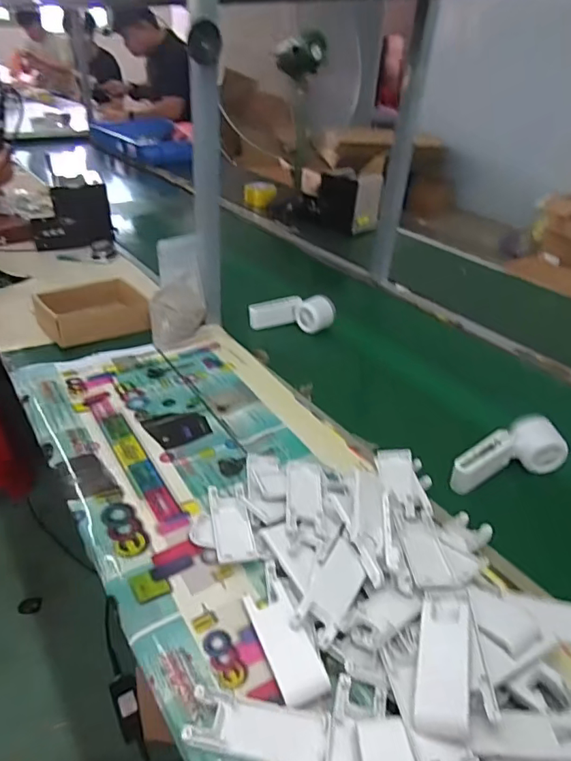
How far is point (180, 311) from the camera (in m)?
0.84
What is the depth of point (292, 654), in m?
0.43
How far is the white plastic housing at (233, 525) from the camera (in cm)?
54.6
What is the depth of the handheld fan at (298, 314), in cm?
96.3
